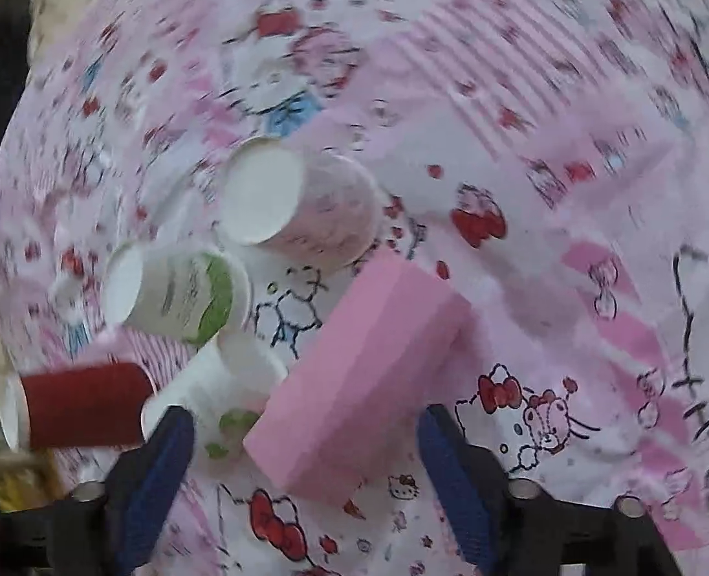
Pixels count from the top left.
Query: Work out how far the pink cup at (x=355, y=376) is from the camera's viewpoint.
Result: About 16.2 cm
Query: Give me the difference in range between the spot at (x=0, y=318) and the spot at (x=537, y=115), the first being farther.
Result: About 26.1 cm
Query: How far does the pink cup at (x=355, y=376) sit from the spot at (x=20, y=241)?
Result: About 54.2 cm
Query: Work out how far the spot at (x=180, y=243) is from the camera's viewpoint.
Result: About 29.4 cm
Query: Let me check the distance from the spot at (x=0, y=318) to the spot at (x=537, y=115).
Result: About 68.1 cm
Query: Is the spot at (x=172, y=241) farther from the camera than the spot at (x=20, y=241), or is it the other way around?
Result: The spot at (x=20, y=241)
